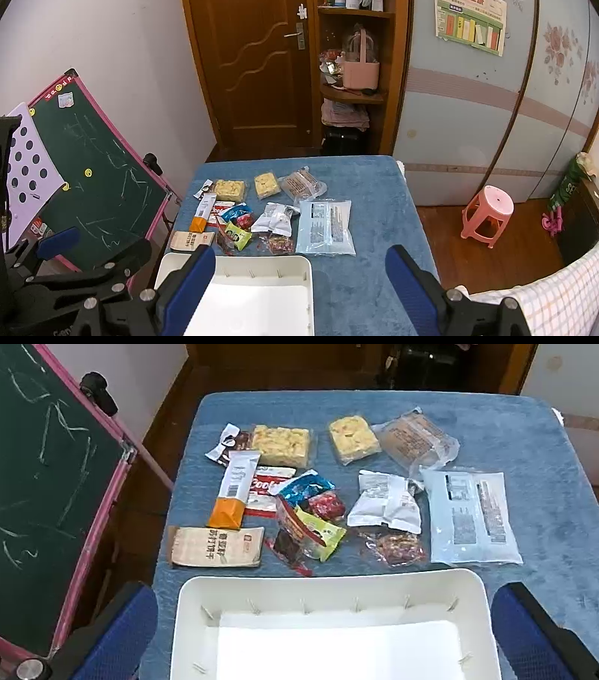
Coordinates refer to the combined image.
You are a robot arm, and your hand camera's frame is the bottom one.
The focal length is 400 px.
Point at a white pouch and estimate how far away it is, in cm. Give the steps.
Position in the image: (384, 504)
Opposite edges: (357, 499), (418, 505)
Apparent size = √((418 - 357)² + (505 - 499)²) = 61 px
Actual size ≈ 7.8 cm
Distance from the camera = focal length · actual size / apparent size = 400 · 7.8 / 61 = 51.1 cm
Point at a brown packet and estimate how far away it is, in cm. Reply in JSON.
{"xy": [216, 546], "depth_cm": 49.6}
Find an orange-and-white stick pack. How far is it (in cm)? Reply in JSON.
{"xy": [235, 498], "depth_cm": 52.8}
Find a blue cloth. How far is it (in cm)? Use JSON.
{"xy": [555, 526], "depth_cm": 51.8}
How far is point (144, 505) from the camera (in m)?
1.347
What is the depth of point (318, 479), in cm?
56.7
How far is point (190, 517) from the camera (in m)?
0.538
